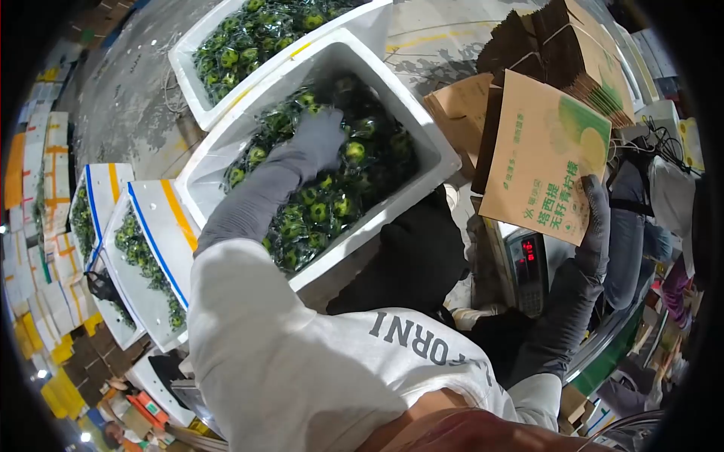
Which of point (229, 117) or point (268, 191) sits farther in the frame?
point (229, 117)

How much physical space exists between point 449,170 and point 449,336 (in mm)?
276

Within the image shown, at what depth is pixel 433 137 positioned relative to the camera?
0.368m

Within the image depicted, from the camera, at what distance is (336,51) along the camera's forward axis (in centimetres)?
35.9

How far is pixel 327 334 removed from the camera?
0.199 m

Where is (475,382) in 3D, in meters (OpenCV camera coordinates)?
(0.115, 0.146, 0.168)

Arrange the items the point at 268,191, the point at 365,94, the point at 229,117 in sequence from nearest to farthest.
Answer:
the point at 268,191
the point at 229,117
the point at 365,94

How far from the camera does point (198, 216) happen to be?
1.378 feet

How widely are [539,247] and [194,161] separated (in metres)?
0.870

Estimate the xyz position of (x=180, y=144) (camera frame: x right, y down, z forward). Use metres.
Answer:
(-0.693, -0.347, 0.667)

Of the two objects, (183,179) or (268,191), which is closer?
(268,191)

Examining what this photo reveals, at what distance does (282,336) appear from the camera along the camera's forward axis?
15.5 centimetres

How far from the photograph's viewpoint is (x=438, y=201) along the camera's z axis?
38.9cm

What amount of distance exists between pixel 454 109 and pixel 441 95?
50mm

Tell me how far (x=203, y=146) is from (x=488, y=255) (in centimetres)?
85.5

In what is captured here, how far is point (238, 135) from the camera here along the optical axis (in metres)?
0.431

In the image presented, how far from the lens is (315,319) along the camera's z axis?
210 millimetres

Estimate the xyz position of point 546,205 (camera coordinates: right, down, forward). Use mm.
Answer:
(231, -33, 212)

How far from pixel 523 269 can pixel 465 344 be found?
442 millimetres

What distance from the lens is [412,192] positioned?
1.295 ft

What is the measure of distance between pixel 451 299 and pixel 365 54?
29.71 inches

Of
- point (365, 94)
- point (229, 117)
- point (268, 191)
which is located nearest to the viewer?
point (268, 191)
